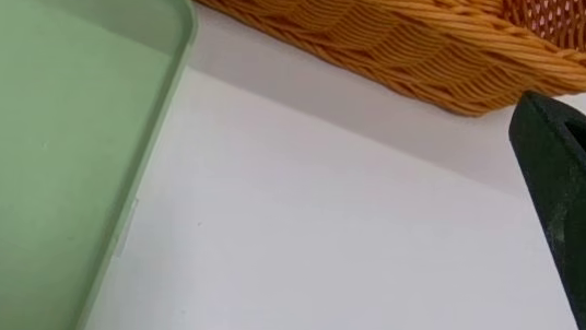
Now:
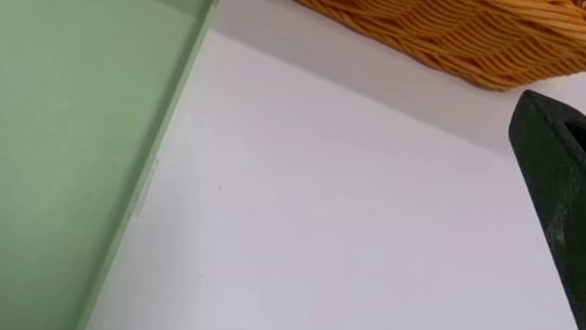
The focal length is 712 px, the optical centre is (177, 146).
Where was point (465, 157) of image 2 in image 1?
[440, 184]
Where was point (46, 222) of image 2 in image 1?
[30, 264]
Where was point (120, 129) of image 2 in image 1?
[101, 169]
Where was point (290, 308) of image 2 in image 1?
out of view
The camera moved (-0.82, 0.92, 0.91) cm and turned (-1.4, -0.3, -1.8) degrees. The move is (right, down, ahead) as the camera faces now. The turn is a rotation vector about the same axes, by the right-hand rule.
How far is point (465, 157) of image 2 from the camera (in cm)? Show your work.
In image 1: (440, 184)
Lens distortion: small
With the camera's turn undone = (440, 184) rotated by (1.4, 0.3, 1.8) degrees = (443, 175)
Disparity in x = 443 - 465 = -22 px
Pixels from centre = 443 - 177 = 266 px
Depth = (focal length · move right - pixels from centre · move ahead) / disparity = (712 · (-0.82) - 266 · 0.91) / (-22) = (-583.84 - 242.06) / (-22) = -825.9 / (-22) = 37.5 cm
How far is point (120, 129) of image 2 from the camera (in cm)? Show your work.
In image 1: (101, 169)
Lens distortion: small
With the camera's turn undone = (101, 169) rotated by (1.4, 0.3, 1.8) degrees = (104, 149)
Disparity in y = 149 - 129 = 20 px
Pixels from centre = 149 - 146 = 3 px
Depth = (focal length · move down - pixels from centre · move ahead) / disparity = (712 · 0.92 - 3 · 0.91) / 20 = (655.04 - 2.73) / 20 = 652.31 / 20 = 32.6 cm
